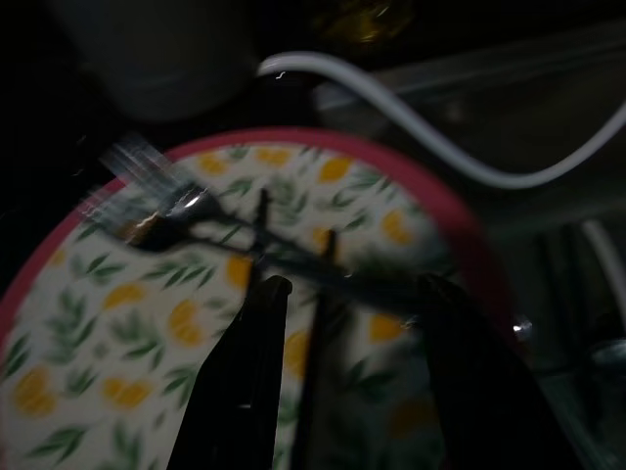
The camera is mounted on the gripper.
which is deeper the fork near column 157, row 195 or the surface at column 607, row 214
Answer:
The surface at column 607, row 214 is further away.
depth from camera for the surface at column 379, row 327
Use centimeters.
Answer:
I'd say 13.9 cm.
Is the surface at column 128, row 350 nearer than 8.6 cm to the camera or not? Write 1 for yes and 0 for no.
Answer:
0
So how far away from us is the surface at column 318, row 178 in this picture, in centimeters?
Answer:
I'd estimate 19.4 cm.
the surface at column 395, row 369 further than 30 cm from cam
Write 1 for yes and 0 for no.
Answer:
0
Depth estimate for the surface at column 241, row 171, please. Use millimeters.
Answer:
Close to 203 mm.
